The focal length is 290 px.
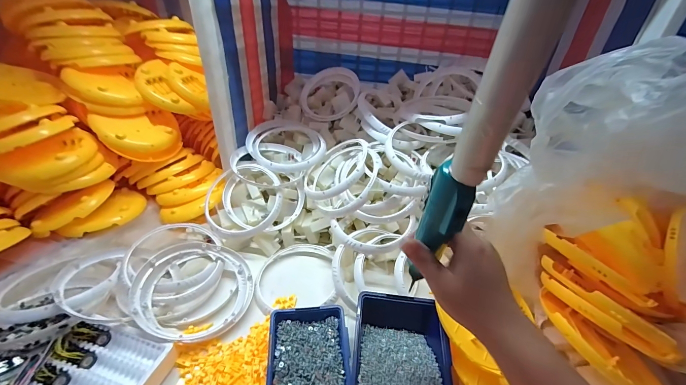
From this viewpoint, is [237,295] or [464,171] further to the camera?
[237,295]

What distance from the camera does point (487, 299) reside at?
271 millimetres

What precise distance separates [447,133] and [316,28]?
0.537 meters

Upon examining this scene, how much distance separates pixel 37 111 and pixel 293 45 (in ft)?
2.132

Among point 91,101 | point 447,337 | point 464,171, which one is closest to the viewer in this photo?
point 464,171

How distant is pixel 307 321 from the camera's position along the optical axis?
19.62 inches

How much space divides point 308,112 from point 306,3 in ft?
1.042

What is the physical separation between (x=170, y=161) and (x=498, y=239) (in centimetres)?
80.8

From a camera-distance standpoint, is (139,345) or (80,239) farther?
(80,239)

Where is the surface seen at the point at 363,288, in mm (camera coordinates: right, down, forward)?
(38, 182, 547)

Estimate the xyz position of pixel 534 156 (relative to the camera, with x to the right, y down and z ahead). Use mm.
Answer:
(284, -54, 429)

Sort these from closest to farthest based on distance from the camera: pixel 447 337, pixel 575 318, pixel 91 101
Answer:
pixel 447 337
pixel 575 318
pixel 91 101

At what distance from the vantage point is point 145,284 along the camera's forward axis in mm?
519

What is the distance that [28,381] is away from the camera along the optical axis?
410 millimetres

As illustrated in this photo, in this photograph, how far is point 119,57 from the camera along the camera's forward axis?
0.749 metres

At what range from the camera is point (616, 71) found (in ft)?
1.152

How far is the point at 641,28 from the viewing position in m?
0.497

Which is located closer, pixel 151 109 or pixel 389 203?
pixel 389 203

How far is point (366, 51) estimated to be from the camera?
3.013 feet

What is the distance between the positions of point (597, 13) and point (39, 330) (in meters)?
1.172

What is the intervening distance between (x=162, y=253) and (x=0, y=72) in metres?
0.591

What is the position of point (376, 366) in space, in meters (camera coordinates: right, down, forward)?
(0.051, 0.266, 0.440)

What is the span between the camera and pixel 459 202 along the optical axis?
0.243 meters
